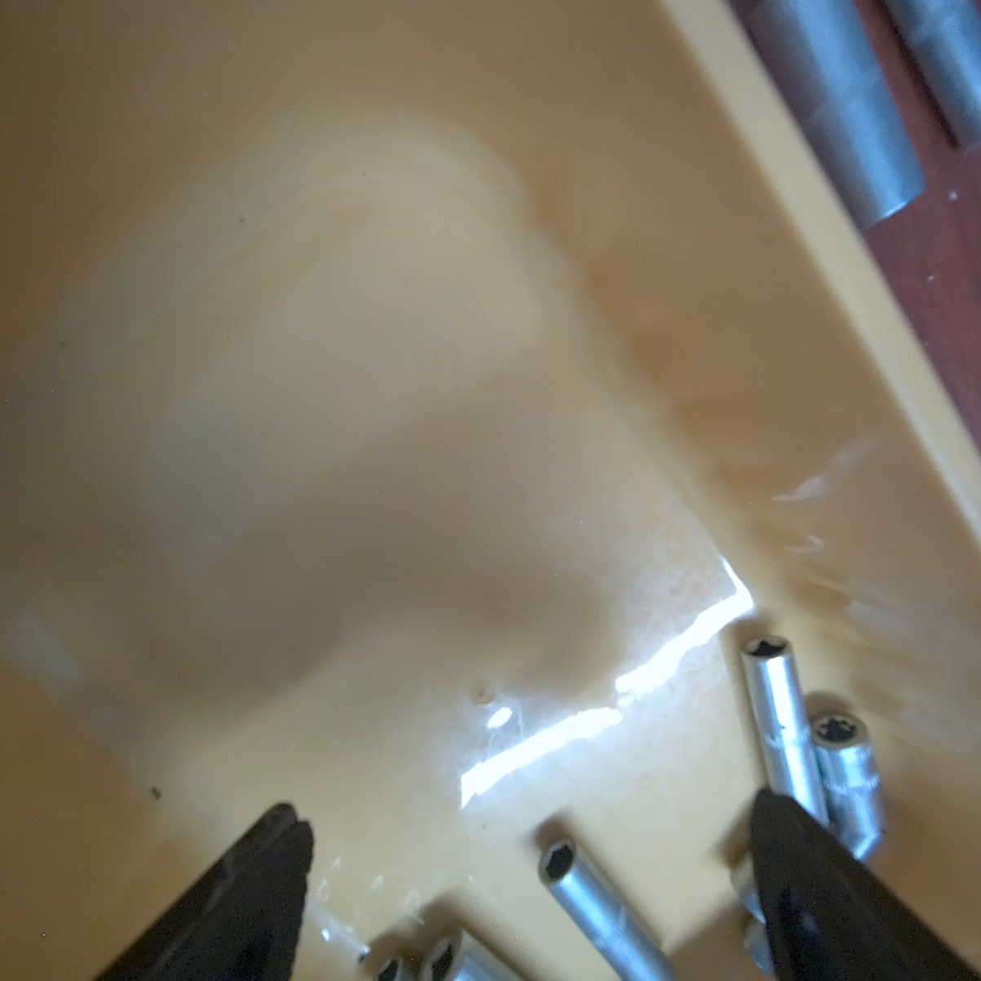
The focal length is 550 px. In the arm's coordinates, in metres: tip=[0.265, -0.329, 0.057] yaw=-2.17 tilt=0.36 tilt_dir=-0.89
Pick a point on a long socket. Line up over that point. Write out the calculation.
Long socket: at (578, 884)
Where the gripper would land: (520, 701)
Error right in the picture ≈ 0.013 m
Error up in the picture ≈ -0.041 m
Picture right, in the arm's axes = (cos(yaw), sin(yaw)) = (cos(-2.17), sin(-2.17)) = (-0.564, -0.826)
Picture up, in the arm's axes = (-sin(yaw), cos(yaw)) = (0.826, -0.564)
Move = error right × picture right + error up × picture up = 0.013 × (-0.564, -0.826) + (-0.041) × (0.826, -0.564) = (-0.041, 0.012) m
Target = tip + move = (0.265, -0.329) + (-0.041, 0.012) = (0.224, -0.317) m
Length of the move = √((-0.041)² + 0.012²) = 0.043 m
Lined up before the move (within 0.02 m)? 0.043 ≥ 0.02, so no
